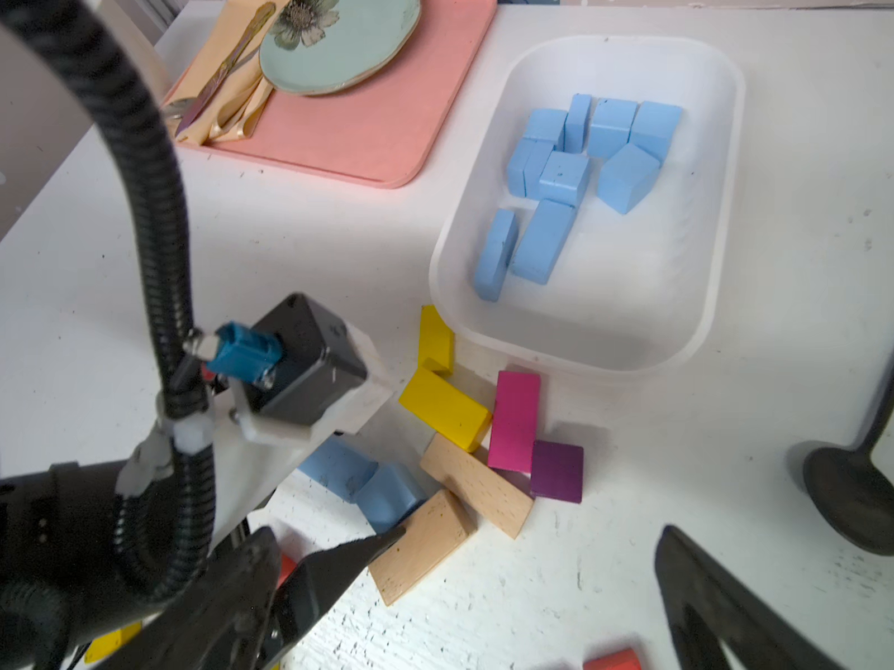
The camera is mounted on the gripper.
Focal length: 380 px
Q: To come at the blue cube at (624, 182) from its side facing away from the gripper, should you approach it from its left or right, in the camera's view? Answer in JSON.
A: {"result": "right"}
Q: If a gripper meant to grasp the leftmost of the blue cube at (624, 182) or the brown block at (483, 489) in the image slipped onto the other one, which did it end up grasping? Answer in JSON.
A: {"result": "the blue cube"}
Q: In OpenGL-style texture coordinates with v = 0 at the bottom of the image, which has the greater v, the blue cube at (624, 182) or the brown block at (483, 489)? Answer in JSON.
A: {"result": "the blue cube"}
